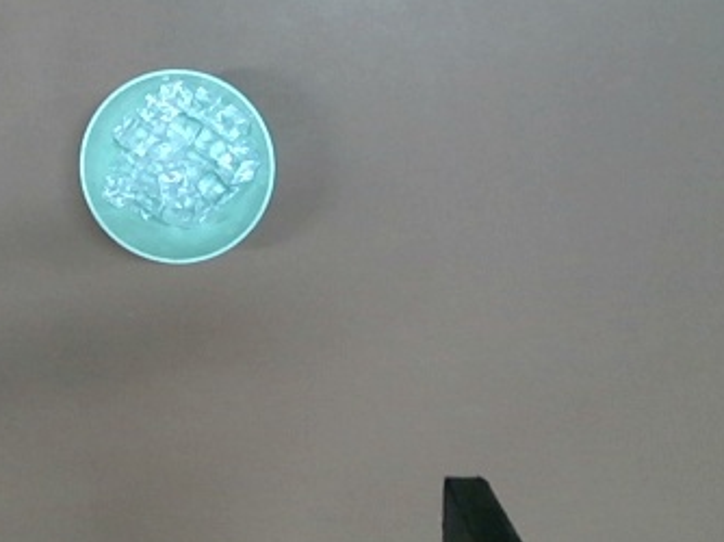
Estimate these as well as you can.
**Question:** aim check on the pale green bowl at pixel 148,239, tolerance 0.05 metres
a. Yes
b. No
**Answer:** b

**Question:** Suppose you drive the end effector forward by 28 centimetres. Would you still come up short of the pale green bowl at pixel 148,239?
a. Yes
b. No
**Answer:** a

